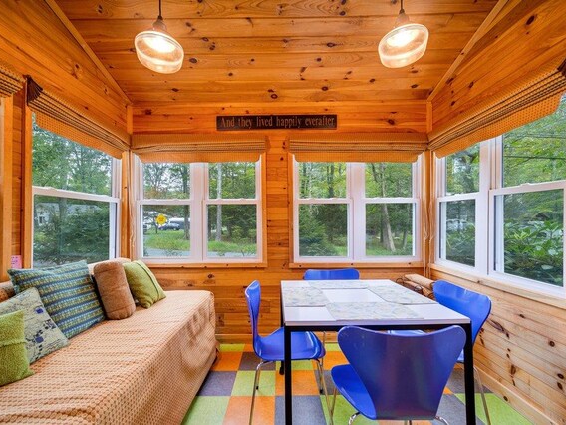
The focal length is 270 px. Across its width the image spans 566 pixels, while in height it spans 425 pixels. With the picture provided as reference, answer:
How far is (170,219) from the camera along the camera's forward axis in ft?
9.95

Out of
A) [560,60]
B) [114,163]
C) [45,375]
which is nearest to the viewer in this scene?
[45,375]

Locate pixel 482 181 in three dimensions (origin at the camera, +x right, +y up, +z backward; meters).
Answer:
(1.69, 0.27, -2.30)

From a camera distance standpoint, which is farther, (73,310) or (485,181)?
(485,181)

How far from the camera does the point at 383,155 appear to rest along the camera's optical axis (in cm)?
290

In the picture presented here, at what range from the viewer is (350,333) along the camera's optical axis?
109 centimetres

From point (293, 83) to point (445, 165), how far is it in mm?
1820

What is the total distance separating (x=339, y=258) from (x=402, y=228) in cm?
80

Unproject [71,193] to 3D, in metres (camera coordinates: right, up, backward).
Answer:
(-1.78, 0.16, -2.21)

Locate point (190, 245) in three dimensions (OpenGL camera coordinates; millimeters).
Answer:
(-1046, -377, -3005)

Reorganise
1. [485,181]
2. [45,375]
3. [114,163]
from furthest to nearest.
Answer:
[114,163], [485,181], [45,375]

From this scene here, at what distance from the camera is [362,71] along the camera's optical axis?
2.60 m

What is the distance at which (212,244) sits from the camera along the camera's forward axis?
3.01 meters

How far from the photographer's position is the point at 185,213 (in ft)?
9.92

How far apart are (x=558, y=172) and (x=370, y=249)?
5.49 ft

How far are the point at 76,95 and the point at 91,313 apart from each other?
5.75 ft

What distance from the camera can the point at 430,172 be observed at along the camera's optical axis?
295cm

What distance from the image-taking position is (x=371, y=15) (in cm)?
210

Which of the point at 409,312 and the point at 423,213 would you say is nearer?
the point at 409,312

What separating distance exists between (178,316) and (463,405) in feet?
6.98

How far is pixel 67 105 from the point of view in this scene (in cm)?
198

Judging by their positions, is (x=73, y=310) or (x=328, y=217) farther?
(x=328, y=217)

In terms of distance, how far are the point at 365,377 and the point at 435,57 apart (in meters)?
2.68
